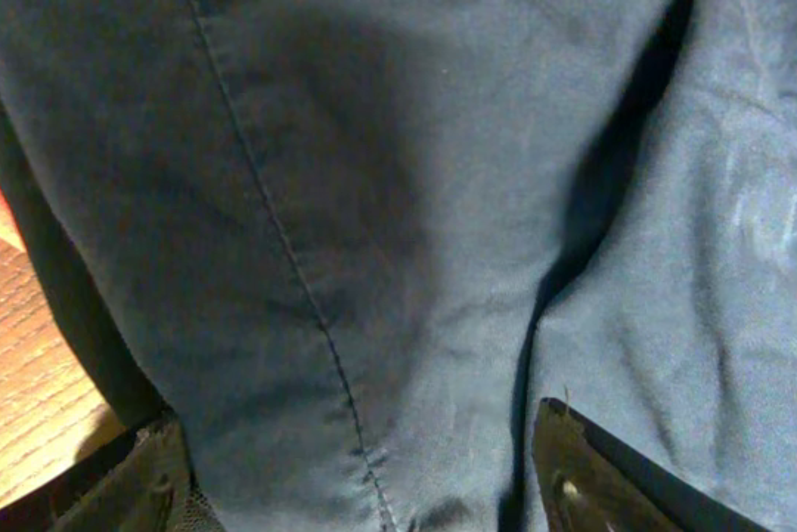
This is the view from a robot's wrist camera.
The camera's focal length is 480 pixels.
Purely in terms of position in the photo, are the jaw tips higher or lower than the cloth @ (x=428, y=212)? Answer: Lower
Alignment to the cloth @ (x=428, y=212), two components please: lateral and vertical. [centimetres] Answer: Right: 1.7 centimetres and up: 3.2 centimetres
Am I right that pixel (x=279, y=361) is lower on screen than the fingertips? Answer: No
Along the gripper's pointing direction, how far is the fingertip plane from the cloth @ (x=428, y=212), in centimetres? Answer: ~4.7 centimetres
